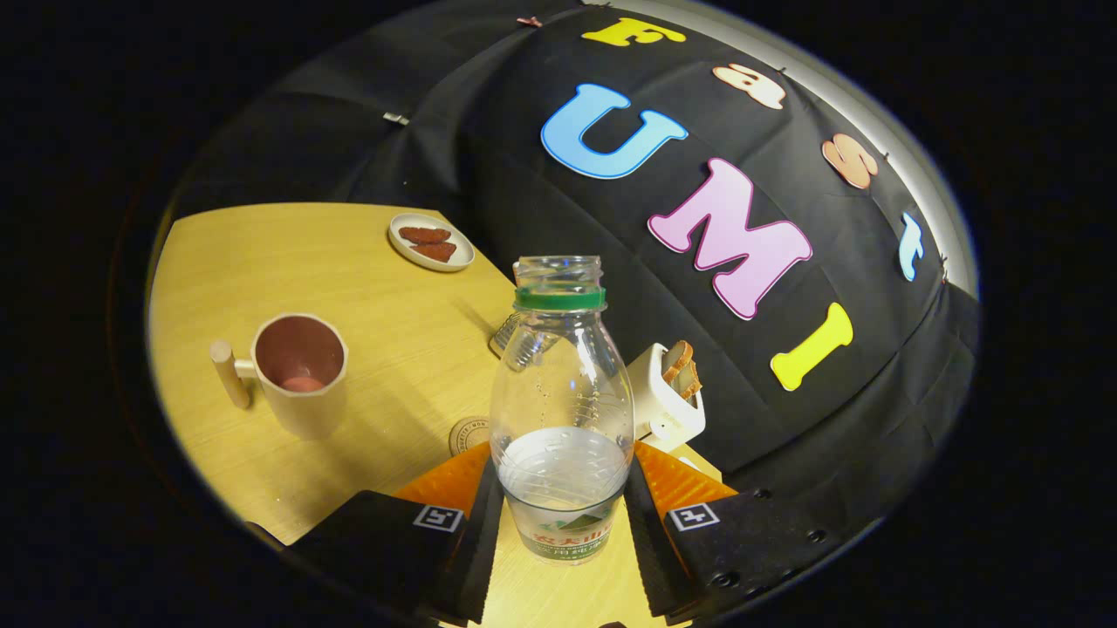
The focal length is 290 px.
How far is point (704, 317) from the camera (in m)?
0.61
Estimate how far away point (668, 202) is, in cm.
55.5
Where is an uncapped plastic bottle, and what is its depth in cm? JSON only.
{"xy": [562, 411], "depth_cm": 9.0}
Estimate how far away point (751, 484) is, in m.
0.64
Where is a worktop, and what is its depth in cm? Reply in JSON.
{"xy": [384, 348], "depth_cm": 32.9}
